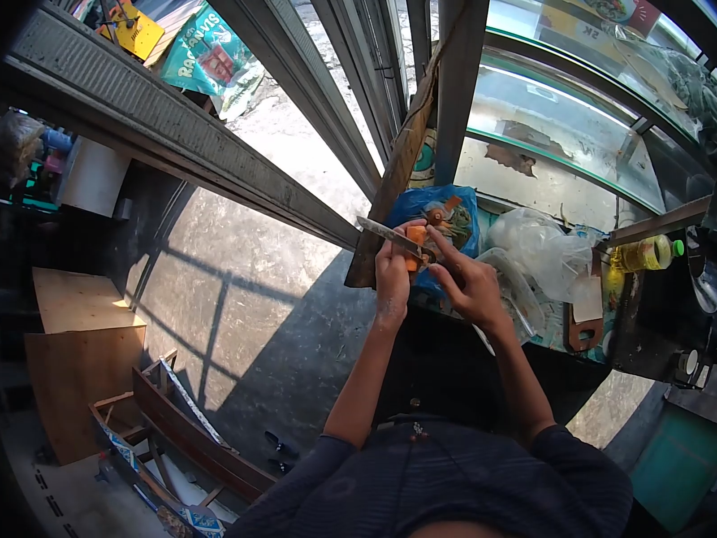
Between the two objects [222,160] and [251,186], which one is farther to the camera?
[251,186]

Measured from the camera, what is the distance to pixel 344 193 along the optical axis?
1.517 meters

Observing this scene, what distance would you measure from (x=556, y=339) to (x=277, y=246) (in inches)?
58.02

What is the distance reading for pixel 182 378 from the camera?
180.1 cm

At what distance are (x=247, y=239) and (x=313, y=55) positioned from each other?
1584 millimetres

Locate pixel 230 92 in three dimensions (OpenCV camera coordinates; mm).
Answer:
(-1098, -1454, 1765)

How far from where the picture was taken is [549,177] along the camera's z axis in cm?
52.9

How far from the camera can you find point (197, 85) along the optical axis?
4.483 ft

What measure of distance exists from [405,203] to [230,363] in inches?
66.84

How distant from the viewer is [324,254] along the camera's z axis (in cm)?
153.6

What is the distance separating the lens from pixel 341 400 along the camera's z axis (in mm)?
348

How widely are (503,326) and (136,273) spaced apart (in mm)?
2890

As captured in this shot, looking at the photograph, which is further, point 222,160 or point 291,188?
point 291,188

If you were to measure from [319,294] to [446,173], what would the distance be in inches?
45.97

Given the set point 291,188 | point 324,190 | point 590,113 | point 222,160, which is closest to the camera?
point 222,160

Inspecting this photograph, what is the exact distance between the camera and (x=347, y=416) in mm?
338

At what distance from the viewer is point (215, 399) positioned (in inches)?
67.08

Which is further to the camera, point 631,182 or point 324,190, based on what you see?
point 324,190

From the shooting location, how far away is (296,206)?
243 mm

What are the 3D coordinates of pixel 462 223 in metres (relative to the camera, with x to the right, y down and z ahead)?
(0.210, -0.092, 0.524)

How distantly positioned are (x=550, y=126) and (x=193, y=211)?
215.0cm

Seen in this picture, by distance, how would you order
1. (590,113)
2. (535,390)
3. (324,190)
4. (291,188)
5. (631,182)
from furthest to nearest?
1. (324,190)
2. (631,182)
3. (590,113)
4. (535,390)
5. (291,188)

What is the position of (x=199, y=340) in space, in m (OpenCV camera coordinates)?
(-1.156, 0.514, 1.713)
